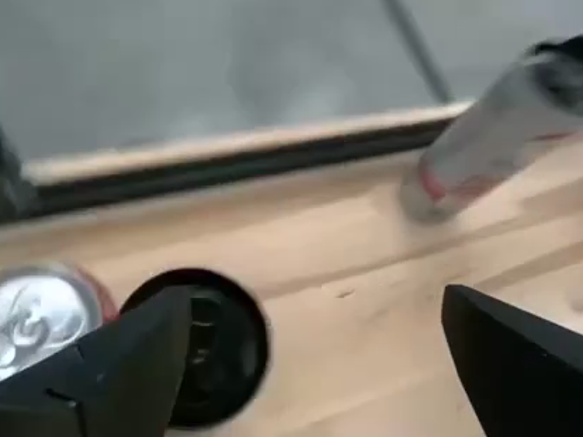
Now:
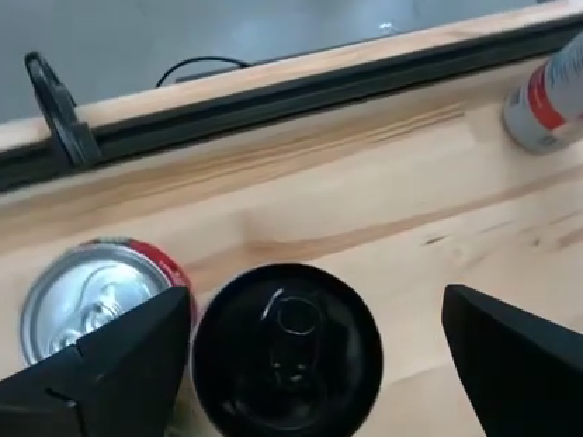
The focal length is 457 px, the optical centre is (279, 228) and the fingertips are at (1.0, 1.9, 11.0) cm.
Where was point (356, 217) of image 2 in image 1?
[274, 272]
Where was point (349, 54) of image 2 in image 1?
[269, 134]
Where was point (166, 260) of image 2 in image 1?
[98, 285]
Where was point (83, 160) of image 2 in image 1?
[23, 211]
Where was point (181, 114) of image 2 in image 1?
[119, 175]
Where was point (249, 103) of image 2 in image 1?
[180, 170]
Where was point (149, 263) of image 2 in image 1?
[82, 280]
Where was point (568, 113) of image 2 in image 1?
[444, 187]
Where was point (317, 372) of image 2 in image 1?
[215, 358]
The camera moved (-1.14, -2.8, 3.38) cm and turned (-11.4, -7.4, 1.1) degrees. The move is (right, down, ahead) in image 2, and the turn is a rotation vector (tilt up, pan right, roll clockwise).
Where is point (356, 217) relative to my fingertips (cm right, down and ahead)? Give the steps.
Match in image 1: (274, 272)
Lens distortion: small
Without the rotation = (274, 272) rotated by (11.4, 7.4, -1.1) degrees = (333, 180)
Parallax in y = 180 - 217 = -37 px
Pixels from centre = 180 - 228 = -48 px
Depth = (focal length · move down - pixels from centre · move ahead) / parallax = (457 · (-2.8) - (-48) · 3.38) / (-37) = (-1279.6 - (-162.24)) / (-37) = -1117.36 / (-37) = 30.2 cm
Right of the camera = (x - centre x) · depth / focal length = (356 - 279) · 30.2 / 457 = 5.1 cm
Down from the camera = (y - centre y) · depth / focal length = (217 - 228) · 30.2 / 457 = -0.7 cm
Offset = (right, down, depth) - fingertips = (5.1, -0.7, 30.2) - (1.0, 1.9, 11.0) = (4.1, -2.6, 19.2) cm
Would the fingertips close on that exact spot? no
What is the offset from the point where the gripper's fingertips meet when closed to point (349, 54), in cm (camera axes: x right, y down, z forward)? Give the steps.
Match in image 1: (269, 134)
Lens distortion: small, but the parallax is too slight for a reliable depth
Depth ≈ 32.0 cm
Right of the camera = (x - centre x) · depth / focal length = (349 - 279) · 32.0 / 457 = 4.9 cm
Down from the camera = (y - centre y) · depth / focal length = (54 - 228) · 32.0 / 457 = -12.2 cm
Offset = (right, down, depth) - fingertips = (4.9, -12.2, 32.0) - (1.0, 1.9, 11.0) = (3.9, -14.1, 21.0) cm
Would the fingertips close on that exact spot? no
